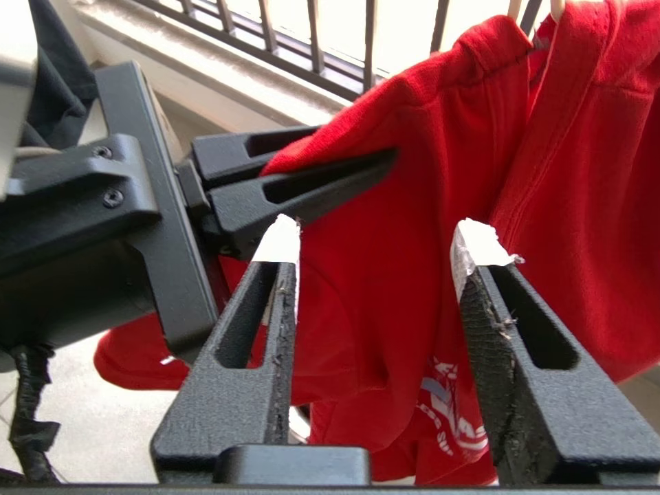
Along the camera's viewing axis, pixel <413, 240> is 7 inches out.
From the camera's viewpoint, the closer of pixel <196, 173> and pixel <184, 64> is pixel <196, 173>.
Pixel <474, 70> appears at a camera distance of 6 inches.
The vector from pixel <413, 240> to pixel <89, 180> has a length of 4 inches.
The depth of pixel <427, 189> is 7 inches.
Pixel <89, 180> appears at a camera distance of 5 inches.
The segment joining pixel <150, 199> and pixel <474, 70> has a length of 4 inches.
